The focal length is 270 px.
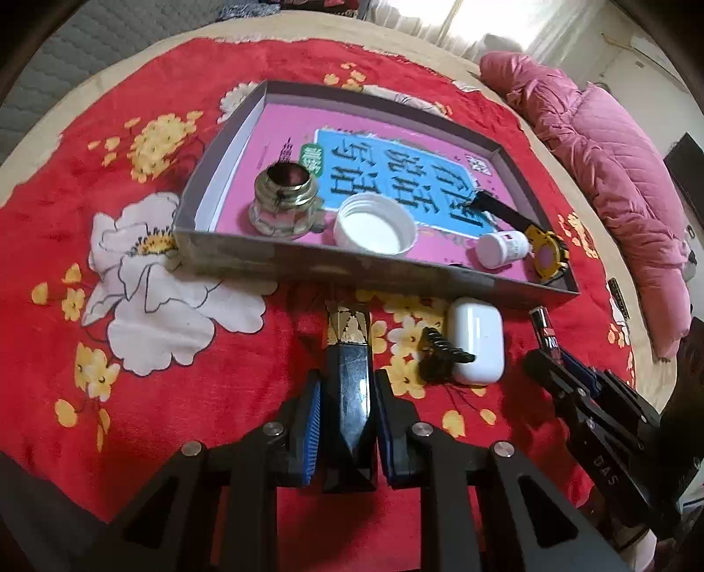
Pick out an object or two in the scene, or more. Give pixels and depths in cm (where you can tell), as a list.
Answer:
- white earbud case (478,343): 15.5 cm
- white lid (374,225): 16.7 cm
- white pill bottle (502,249): 16.7 cm
- pink quilted jacket (616,176)
- grey box (308,264): 13.7 cm
- glass jar (284,198)

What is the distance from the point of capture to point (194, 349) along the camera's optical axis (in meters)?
0.117

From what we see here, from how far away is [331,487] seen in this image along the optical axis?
0.086 metres

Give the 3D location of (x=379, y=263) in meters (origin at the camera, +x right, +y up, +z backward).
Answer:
(0.015, 0.022, -0.135)

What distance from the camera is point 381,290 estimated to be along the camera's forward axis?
166 mm

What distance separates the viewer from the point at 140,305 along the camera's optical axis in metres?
0.107

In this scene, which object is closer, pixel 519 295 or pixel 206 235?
pixel 206 235

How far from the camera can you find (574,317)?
0.208 meters

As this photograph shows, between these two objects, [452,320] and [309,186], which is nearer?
[309,186]

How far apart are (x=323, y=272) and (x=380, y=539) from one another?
149mm

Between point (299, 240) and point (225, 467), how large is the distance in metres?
0.128

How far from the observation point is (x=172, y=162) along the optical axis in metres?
0.165

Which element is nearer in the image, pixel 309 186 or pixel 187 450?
pixel 187 450

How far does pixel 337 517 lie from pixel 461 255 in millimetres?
188

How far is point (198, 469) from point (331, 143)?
24.5 centimetres

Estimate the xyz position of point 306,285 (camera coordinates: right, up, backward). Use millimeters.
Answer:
(-25, 13, -156)

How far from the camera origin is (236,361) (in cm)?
12.5

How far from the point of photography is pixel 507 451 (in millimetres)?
60
